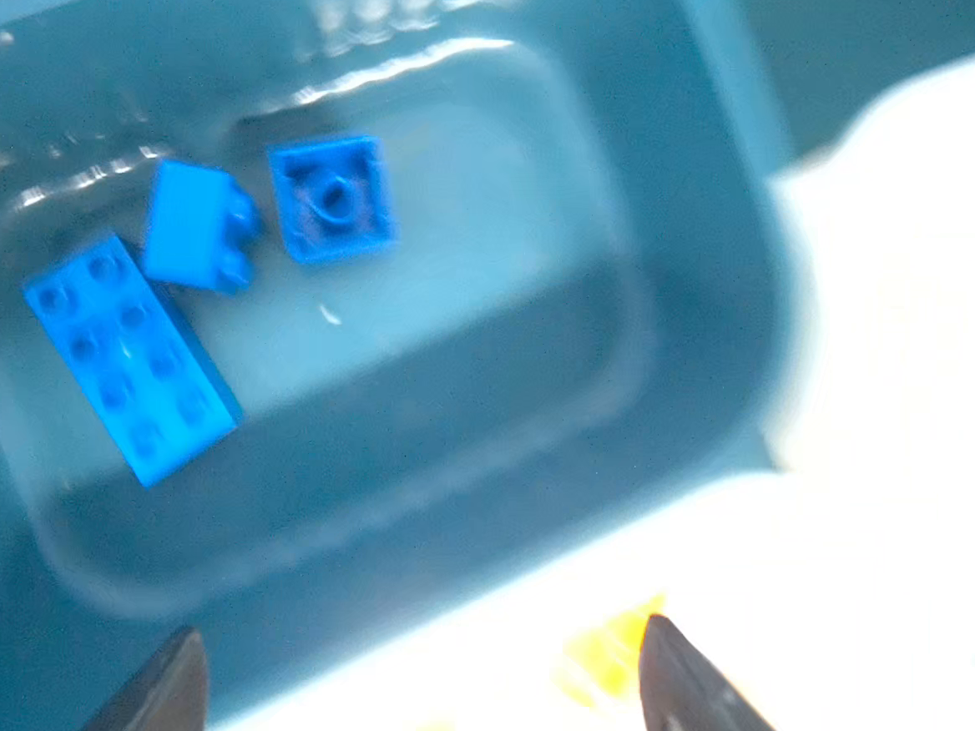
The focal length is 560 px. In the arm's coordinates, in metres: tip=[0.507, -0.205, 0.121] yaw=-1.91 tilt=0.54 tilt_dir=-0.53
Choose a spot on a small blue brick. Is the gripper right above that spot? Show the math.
Small blue brick: pixel (131, 350)
Where the gripper would land: (378, 495)
Gap right in the image ~ -0.076 m
Gap up in the image ~ 0.046 m
Image right, in the arm's axes = (cos(yaw), sin(yaw)) = (cos(-1.91), sin(-1.91)) = (-0.333, -0.943)
Image up, in the arm's axes = (-sin(yaw), cos(yaw)) = (0.943, -0.333)
Move = gap right * image right + gap up * image up = -0.076 * (-0.333, -0.943) + 0.046 * (0.943, -0.333) = (0.069, 0.056) m
Target = tip + move = (0.507, -0.205) + (0.069, 0.056) = (0.576, -0.149) m
Length of the move = sqrt(0.069**2 + 0.056**2) = 0.089 m
Lined up (within 0.02 m)? 0.089 >= 0.02, so no
